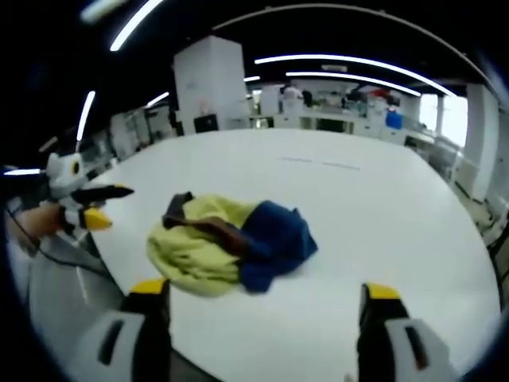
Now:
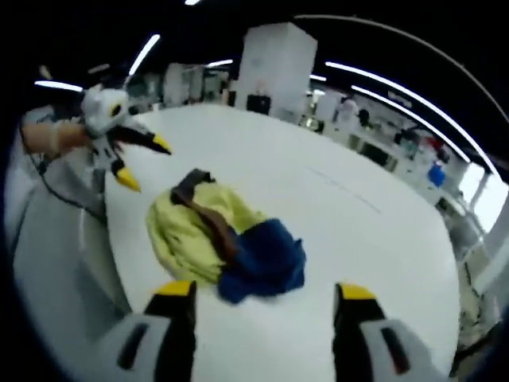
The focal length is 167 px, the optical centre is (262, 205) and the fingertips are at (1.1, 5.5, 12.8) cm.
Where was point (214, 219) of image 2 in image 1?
[212, 222]
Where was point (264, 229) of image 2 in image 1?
[259, 212]
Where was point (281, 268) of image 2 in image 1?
[290, 239]
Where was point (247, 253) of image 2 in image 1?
[254, 239]
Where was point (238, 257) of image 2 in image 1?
[248, 245]
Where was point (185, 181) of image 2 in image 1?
[171, 206]
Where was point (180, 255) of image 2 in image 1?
[193, 268]
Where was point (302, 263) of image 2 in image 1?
[306, 228]
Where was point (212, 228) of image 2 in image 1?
[213, 231]
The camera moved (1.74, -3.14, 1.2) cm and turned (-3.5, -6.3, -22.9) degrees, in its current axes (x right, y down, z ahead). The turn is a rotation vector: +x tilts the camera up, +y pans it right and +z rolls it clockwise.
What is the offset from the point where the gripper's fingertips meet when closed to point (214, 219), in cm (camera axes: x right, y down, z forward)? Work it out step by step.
In image 1: (212, 222)
Lens distortion: small
Without the rotation = (212, 222) rotated by (3.5, 6.3, 22.9) degrees = (230, 195)
Parallax in y = 195 - 219 = -24 px
Pixels from centre = 195 - 205 = -10 px
Depth = (focal length * move down - pixels from centre * move ahead) / parallax = (167 * (-3.14) - (-10) * 1.2) / (-24) = (-524.38 - (-12)) / (-24) = -512.38 / (-24) = 21.3 cm
Right of the camera: about -6.3 cm
Down from the camera: about 1.8 cm
From the fingertips = (right, down, depth) - fingertips = (-6.3, 1.8, 21.3) - (1.1, 5.5, 12.8) = (-7.4, -3.7, 8.5) cm
Between the fingers? no
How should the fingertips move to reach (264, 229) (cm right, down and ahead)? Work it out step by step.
In image 1: (259, 212)
Lens distortion: small
Without the rotation = (259, 212) rotated by (3.5, 6.3, 22.9) degrees = (276, 204)
Parallax in y = 204 - 229 = -25 px
Pixels from centre = 204 - 205 = -1 px
Depth = (focal length * move down - pixels from centre * move ahead) / parallax = (167 * (-3.14) - (-1) * 1.2) / (-25) = (-524.38 - (-1.2)) / (-25) = -523.18 / (-25) = 20.9 cm
Right of the camera = (x - centre x) * depth / focal length = (264 - 262) * 20.9 / 167 = 0.3 cm
Down from the camera = (y - centre y) * depth / focal length = (229 - 205) * 20.9 / 167 = 3.0 cm
From the fingertips = (right, down, depth) - fingertips = (0.3, 3.0, 20.9) - (1.1, 5.5, 12.8) = (-0.8, -2.5, 8.1) cm
Between the fingers? no
